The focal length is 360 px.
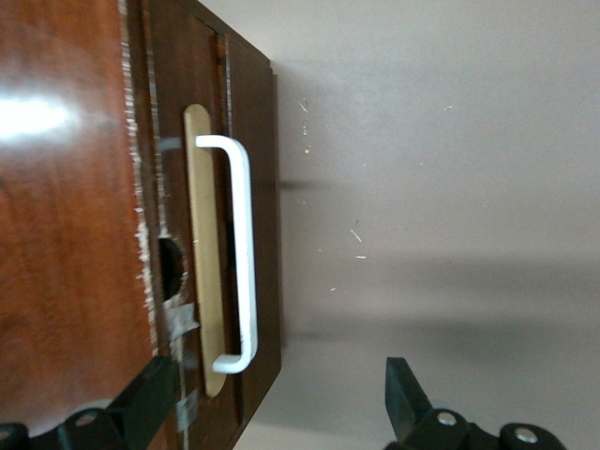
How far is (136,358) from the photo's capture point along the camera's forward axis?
0.21 metres

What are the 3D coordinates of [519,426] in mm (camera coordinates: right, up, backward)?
(59, -54, -98)

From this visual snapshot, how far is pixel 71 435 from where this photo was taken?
0.10 meters

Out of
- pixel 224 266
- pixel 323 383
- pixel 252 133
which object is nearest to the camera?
pixel 224 266

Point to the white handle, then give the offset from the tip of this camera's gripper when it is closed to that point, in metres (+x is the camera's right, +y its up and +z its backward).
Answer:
(242, 253), offset (-0.029, 0.046, -0.073)

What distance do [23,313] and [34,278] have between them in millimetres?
27

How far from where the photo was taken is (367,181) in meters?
0.37

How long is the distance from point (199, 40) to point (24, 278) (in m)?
0.19

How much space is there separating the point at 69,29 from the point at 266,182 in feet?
0.64

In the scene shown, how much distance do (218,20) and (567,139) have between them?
0.30 meters

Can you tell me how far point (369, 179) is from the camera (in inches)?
14.39

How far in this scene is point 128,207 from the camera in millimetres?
195

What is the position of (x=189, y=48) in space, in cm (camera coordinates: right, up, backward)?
(-7.1, 11.3, -22.5)

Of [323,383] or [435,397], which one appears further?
[323,383]

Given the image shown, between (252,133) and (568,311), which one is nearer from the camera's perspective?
(252,133)

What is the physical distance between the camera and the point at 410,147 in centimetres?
35.1

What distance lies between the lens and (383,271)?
37.7cm

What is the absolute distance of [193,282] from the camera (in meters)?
0.23
